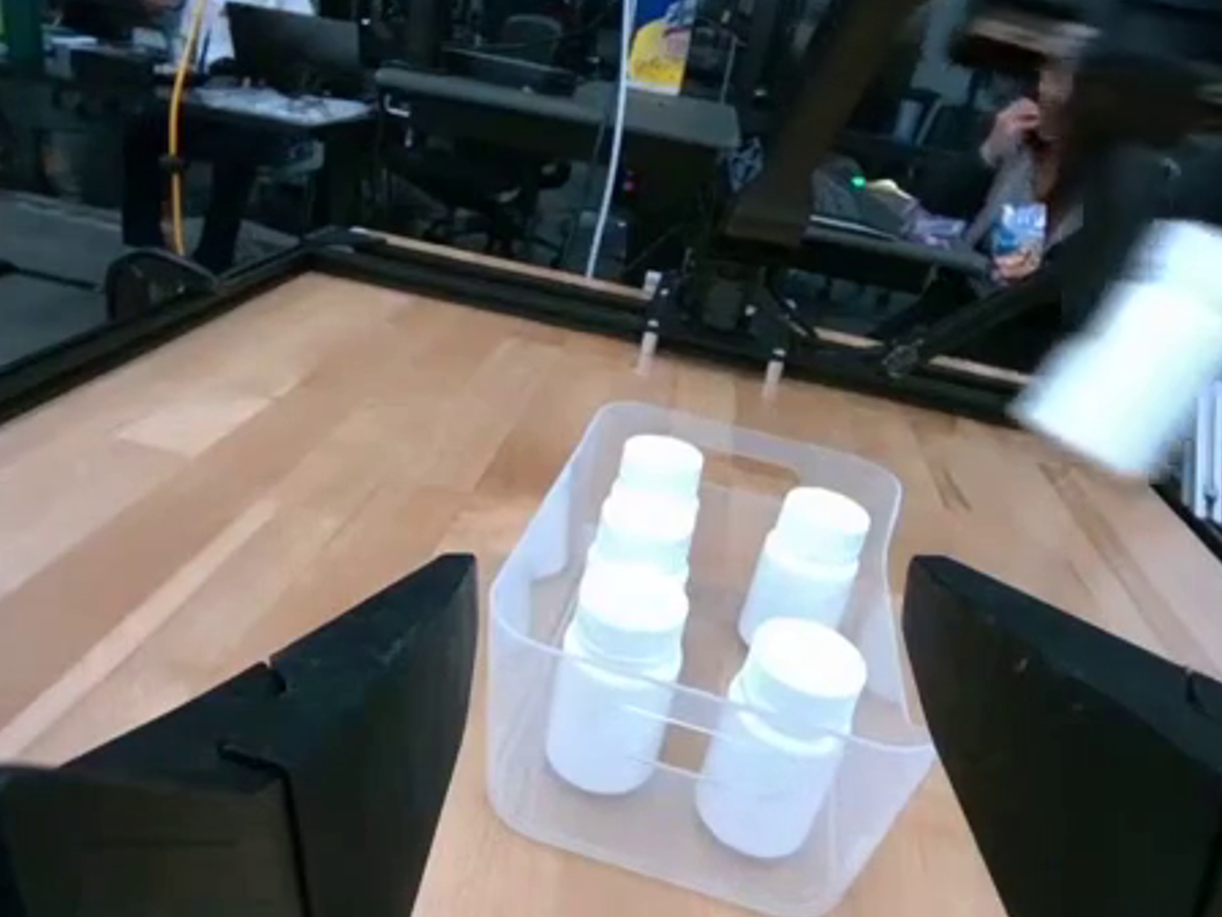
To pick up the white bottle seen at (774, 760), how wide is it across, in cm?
3.4 centimeters.

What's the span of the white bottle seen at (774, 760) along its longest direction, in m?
0.073 meters.

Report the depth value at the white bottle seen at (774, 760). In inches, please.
9.7 inches.

